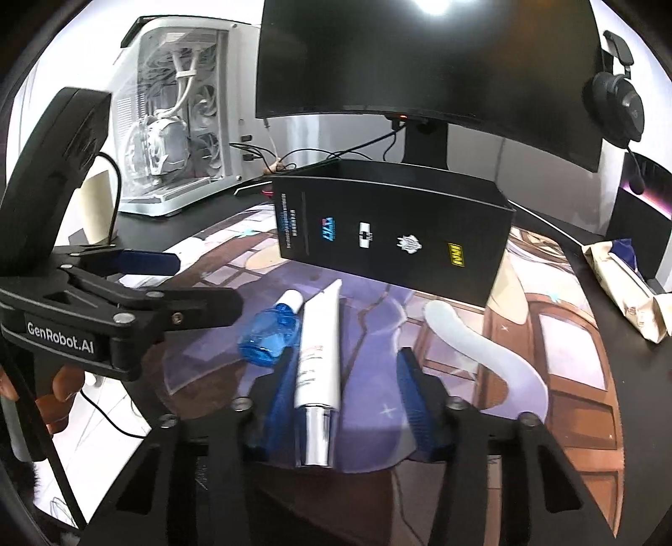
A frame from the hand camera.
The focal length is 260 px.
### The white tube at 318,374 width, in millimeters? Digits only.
18

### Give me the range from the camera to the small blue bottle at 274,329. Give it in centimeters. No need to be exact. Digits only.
13

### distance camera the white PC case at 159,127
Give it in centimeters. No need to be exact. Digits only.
31

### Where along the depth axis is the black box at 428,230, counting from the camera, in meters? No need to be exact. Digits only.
0.15

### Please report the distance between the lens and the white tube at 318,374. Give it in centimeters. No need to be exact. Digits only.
10

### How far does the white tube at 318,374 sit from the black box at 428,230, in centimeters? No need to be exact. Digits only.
11

